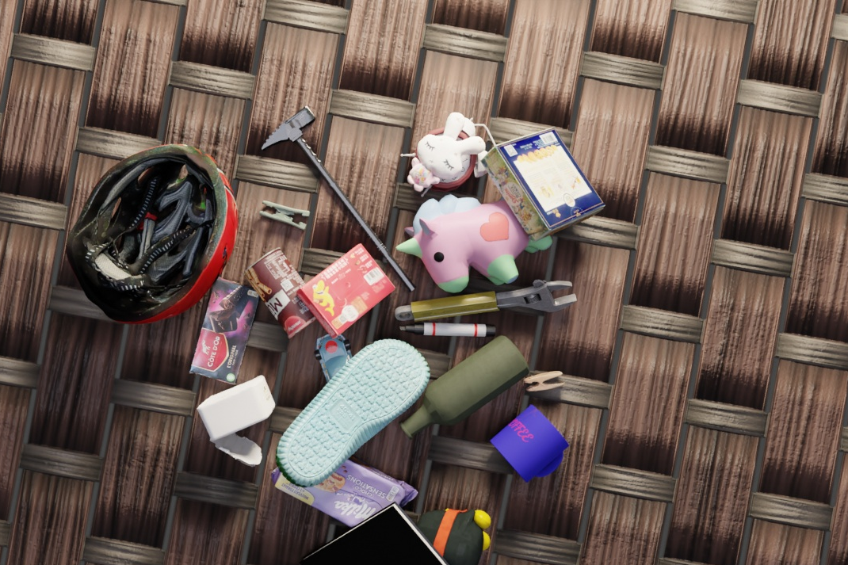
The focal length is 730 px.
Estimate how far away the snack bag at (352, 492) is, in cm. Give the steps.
Edges: (271, 475), (417, 493)
Real size across the line of sight ≈ 22.2 cm
Size in pixels = √((417 − 271)² + (493 − 475)²) = 147 px
Depth = focal length × real size / size in pixels = 730 × 22.2 / 147 = 110.2 cm
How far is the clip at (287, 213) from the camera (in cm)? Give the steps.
Edges: (259, 211), (306, 223)
Real size across the line of sight ≈ 7.5 cm
Size in pixels = √((306 − 259)² + (223 − 211)²) = 49 px
Depth = focal length × real size / size in pixels = 730 × 7.5 / 49 = 111.7 cm
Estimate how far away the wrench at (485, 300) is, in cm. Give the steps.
Edges: (394, 310), (577, 297)
Real size across the line of sight ≈ 27.6 cm
Size in pixels = √((577 − 394)² + (310 − 297)²) = 183 px
Depth = focal length × real size / size in pixels = 730 × 27.6 / 183 = 110.1 cm
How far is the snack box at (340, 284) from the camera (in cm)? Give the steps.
Edges: (314, 316), (379, 265)
Real size across the line of sight ≈ 12.3 cm
Size in pixels = √((379 − 314)² + (316 − 265)²) = 83 px
Depth = focal length × real size / size in pixels = 730 × 12.3 / 83 = 108.2 cm
